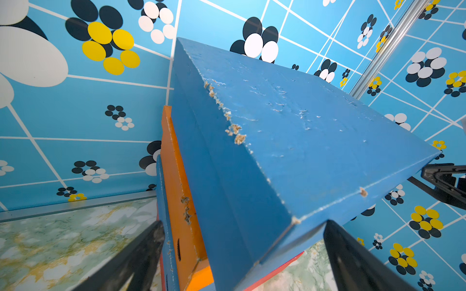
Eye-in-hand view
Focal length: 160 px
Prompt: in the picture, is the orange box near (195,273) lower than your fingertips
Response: yes

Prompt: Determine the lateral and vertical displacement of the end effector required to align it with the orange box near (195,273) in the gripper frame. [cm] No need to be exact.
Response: left 4 cm, down 10 cm

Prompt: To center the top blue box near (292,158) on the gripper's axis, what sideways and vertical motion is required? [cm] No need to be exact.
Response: right 3 cm, up 3 cm

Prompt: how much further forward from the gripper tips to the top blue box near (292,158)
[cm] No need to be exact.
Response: about 3 cm

